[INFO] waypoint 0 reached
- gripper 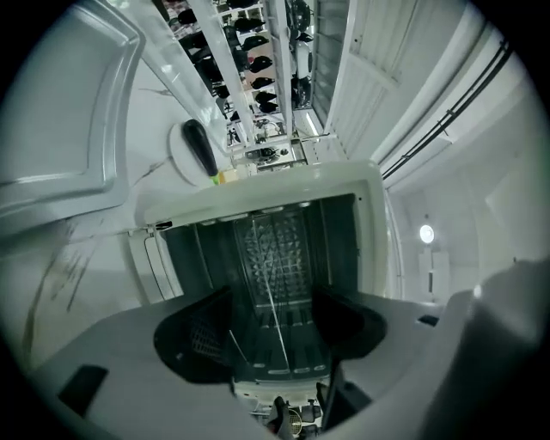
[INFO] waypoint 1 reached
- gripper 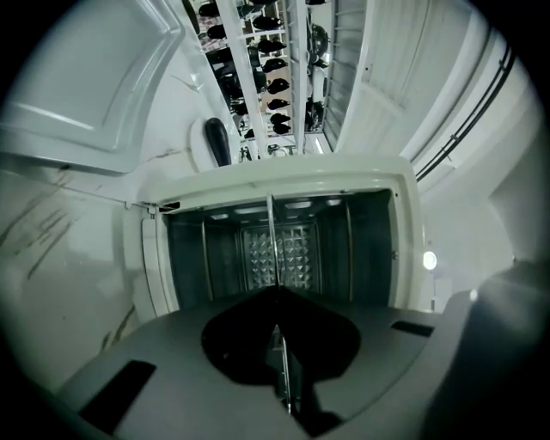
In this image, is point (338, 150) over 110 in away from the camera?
no
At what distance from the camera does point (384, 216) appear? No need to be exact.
I'd say 4 in.
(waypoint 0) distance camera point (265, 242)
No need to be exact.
Estimated at 14 in.
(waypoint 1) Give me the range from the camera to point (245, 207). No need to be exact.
It's 5 in away.
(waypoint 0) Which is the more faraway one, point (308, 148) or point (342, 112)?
I'd go with point (308, 148).
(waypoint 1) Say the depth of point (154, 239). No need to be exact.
About 4 in.
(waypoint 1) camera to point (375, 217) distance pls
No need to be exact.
It's 4 in away.
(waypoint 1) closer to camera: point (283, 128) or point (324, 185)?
Point (324, 185) is closer to the camera.
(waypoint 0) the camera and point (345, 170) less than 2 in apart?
no
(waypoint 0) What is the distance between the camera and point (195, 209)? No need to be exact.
Maybe 4 in.
